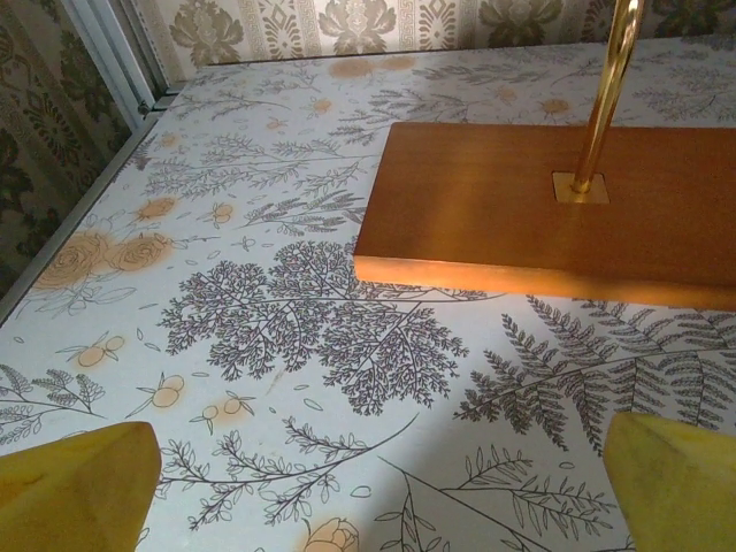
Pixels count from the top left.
Query: What's the depth of point <642, 40> in this frame? Tell me briefly.
Result: Along the camera's viewing axis, point <642, 40> is 37.4 cm out.
Query: Compute the depth of point <283, 220> in camera coordinates. Tell me briefly.
Result: Looking through the camera, point <283, 220> is about 25.9 cm away.
Query: Based on this photo, what's the distance between point <654, 363> and point <259, 321>? Tell me briefly.
Result: The direct distance between point <654, 363> and point <259, 321> works out to 17.0 cm.
